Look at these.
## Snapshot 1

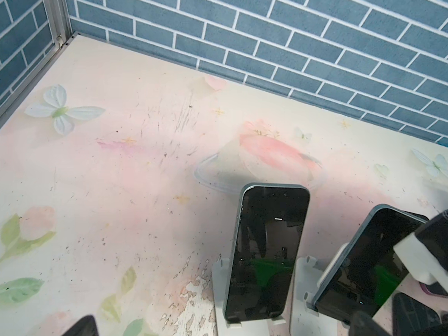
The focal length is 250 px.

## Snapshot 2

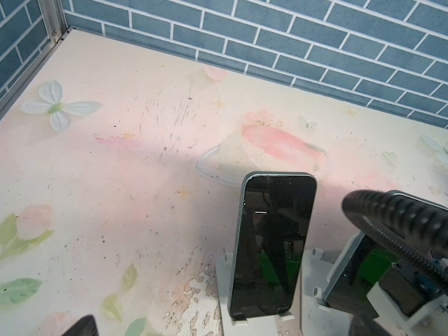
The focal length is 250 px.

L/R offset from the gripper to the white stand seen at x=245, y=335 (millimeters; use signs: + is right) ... +31
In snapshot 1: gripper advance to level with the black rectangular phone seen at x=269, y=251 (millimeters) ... 136
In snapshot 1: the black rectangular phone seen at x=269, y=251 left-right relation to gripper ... right
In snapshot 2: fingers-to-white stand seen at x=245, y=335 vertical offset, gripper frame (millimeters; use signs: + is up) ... -201
